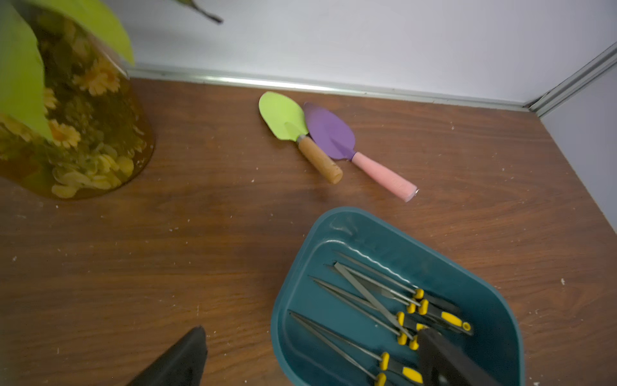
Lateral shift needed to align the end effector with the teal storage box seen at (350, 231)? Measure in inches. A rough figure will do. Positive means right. 2
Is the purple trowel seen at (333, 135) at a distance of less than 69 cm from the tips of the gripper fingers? yes
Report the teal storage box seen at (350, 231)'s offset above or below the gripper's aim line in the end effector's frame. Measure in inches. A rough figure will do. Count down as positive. 2
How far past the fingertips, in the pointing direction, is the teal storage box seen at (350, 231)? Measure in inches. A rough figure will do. 6
